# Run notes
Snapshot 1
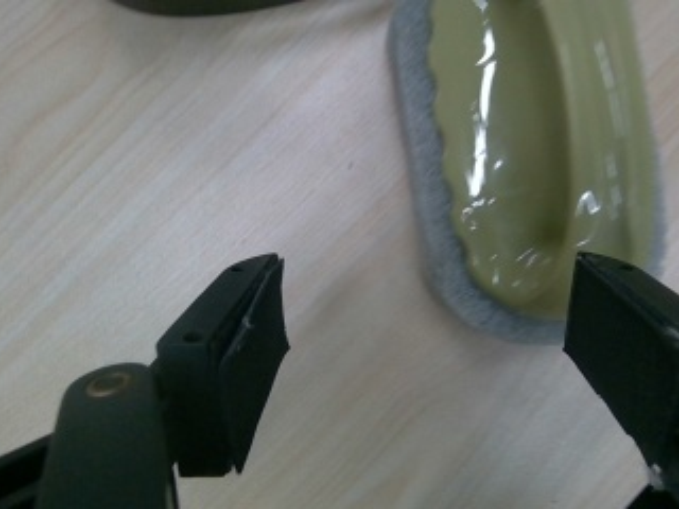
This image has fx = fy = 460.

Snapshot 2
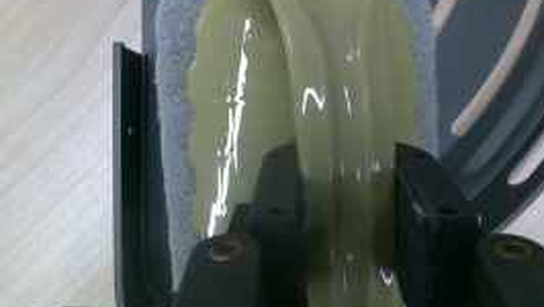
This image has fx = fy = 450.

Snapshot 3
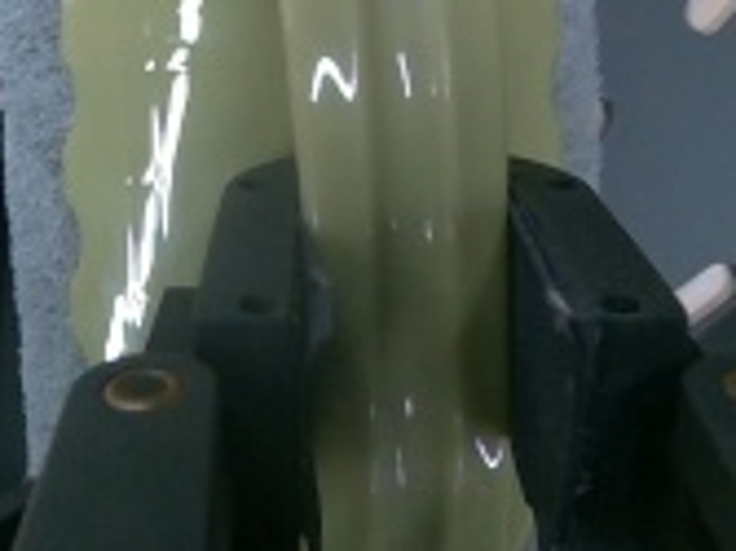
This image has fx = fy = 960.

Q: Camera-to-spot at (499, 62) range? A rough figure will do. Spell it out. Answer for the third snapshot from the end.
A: fourteen centimetres
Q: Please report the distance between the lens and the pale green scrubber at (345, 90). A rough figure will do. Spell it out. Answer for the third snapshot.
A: nine centimetres
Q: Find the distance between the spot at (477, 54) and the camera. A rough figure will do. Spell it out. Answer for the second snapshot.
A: twenty-one centimetres
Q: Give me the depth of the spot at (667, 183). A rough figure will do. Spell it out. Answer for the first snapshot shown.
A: sixteen centimetres
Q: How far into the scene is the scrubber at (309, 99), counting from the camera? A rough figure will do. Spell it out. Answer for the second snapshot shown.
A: nine centimetres
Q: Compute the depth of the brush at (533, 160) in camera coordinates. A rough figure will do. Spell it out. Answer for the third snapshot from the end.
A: fourteen centimetres
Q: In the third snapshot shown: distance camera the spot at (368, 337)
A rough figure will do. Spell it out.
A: nine centimetres
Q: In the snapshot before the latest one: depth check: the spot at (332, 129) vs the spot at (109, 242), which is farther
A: the spot at (109, 242)
